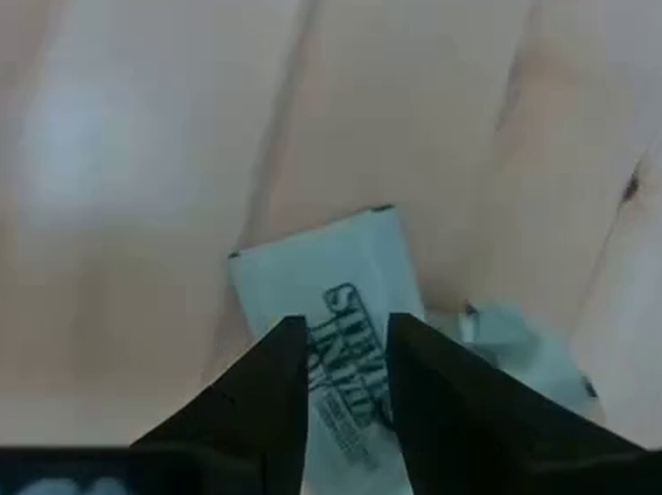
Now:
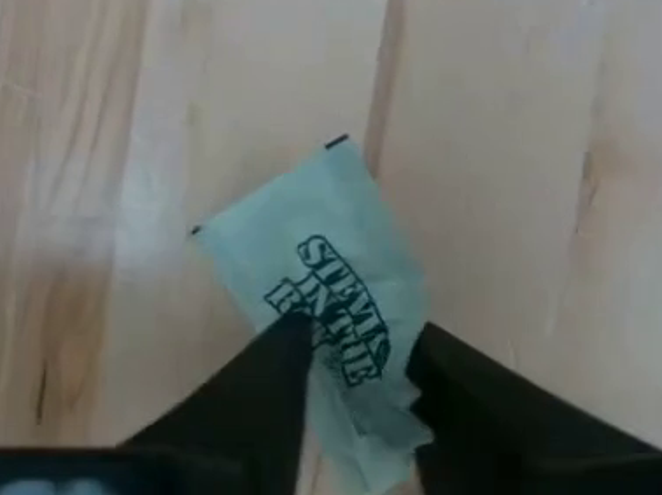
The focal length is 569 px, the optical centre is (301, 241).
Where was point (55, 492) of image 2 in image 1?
on the gripper
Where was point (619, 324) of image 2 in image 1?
[527, 224]
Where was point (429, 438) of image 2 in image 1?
on the gripper
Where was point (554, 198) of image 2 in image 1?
[479, 95]
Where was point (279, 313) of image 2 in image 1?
moved
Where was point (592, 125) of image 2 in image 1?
[524, 27]
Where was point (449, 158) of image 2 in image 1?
[381, 44]
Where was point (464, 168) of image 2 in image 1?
[396, 56]
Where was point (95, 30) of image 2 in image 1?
out of view
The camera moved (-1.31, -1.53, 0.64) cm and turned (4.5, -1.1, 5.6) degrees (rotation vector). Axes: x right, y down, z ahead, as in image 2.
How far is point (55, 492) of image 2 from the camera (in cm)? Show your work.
In image 1: it moves with the camera, so can't triangulate
Depth by eye ≈ 3.4 cm
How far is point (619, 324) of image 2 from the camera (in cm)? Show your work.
In image 1: (527, 224)
Lens distortion: small
Corrected for the turn = (527, 224) rotated by (-4.5, 1.1, -5.6) degrees = (539, 246)
Shift in x = 539 - 619 = -80 px
Pixels from centre = 539 - 301 = 238 px
Depth = (focal length × move right - pixels from centre × move ahead) / shift = (569 × (-1.31) - 238 × 0.64) / (-80) = (-745.39 - 152.32) / (-80) = -897.71 / (-80) = 11.2 cm
